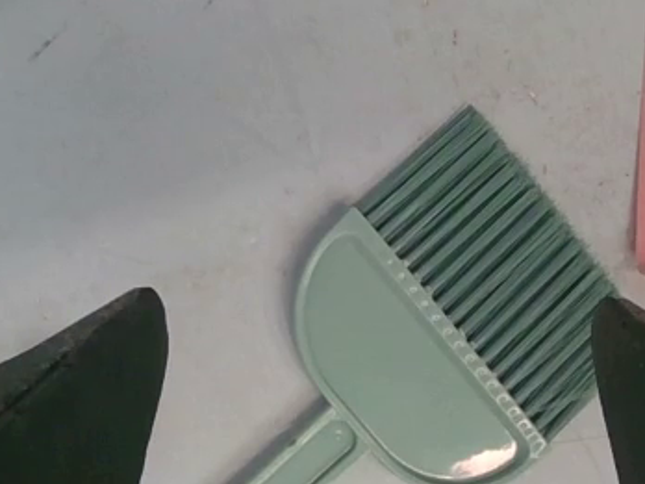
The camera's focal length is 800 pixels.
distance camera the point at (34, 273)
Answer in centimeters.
~27.8 cm

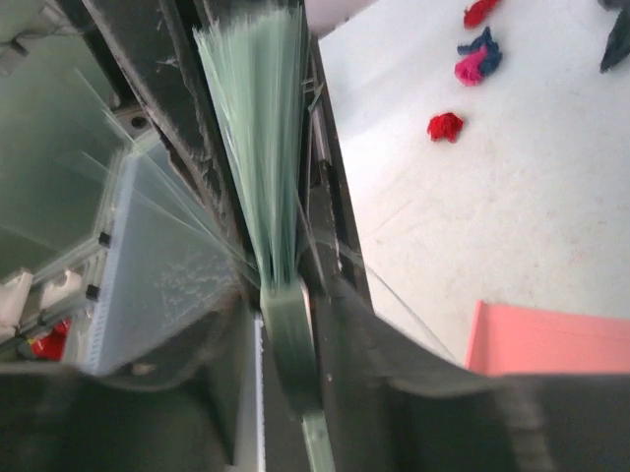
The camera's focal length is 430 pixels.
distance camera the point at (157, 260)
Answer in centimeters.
~71.6 cm

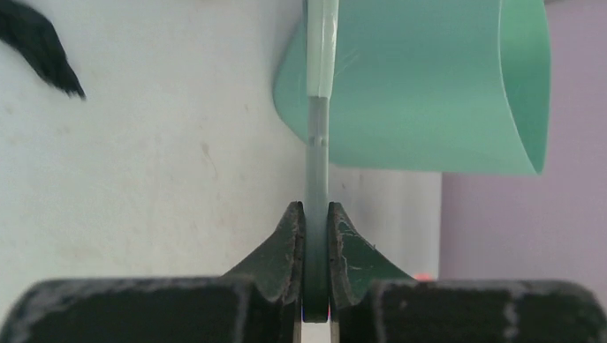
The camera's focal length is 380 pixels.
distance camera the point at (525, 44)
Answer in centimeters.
~44.8 cm

